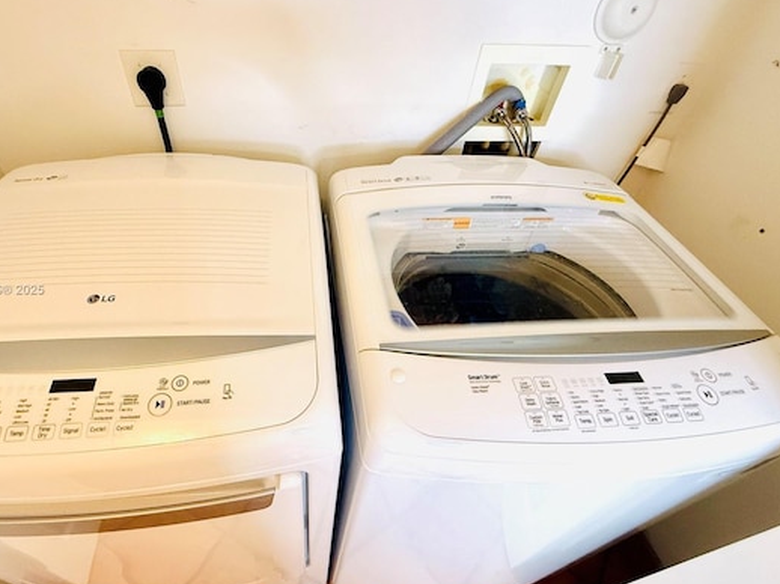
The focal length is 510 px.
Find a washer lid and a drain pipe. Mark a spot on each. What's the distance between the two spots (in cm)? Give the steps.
Washer lid: pixel (529, 268), depth ≈ 79.1 cm
Drain pipe: pixel (473, 118), depth ≈ 81.5 cm
Gap across the image ≈ 25.2 cm
Depth gap = 81.5 − 79.1 = 2.4 cm
Distance = √(gap across the image² + depth gap²) = √(25.2² + 2.4²) = 25.3 cm
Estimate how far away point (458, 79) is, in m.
0.800
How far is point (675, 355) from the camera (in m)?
0.559
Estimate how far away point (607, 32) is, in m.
0.769
